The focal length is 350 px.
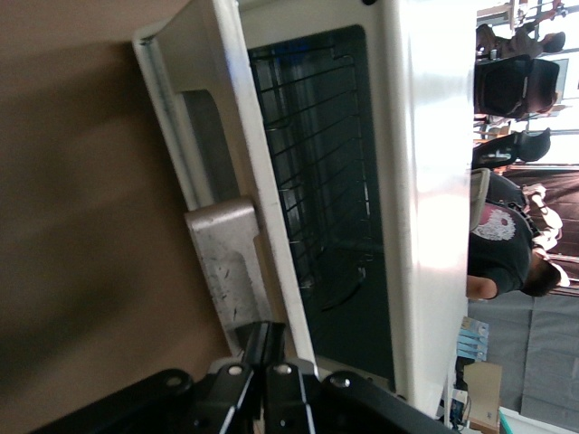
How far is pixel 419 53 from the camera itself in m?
0.16

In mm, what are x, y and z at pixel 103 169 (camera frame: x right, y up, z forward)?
(-139, 35, 254)

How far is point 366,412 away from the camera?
0.294ft

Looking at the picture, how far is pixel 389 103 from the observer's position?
0.16m

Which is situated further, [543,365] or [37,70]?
[543,365]

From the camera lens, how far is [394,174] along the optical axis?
173 mm

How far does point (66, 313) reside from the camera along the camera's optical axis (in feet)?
0.79

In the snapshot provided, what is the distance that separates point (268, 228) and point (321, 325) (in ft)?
0.72

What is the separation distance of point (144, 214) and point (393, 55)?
8.76 inches

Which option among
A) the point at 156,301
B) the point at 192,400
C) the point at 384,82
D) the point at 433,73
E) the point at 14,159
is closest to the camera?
the point at 192,400

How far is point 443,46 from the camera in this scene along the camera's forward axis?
0.20m

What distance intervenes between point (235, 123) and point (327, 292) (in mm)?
269

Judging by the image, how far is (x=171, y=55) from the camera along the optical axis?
0.713 ft

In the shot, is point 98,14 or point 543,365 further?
point 543,365

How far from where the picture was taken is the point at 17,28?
0.21 m

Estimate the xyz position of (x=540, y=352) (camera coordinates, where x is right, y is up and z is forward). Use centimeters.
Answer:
(155.0, -84.6, 216.6)

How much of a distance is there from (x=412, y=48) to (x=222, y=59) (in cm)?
8.5

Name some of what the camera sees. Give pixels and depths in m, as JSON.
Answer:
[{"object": "pale bar handle", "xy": [194, 136], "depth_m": 0.251}]
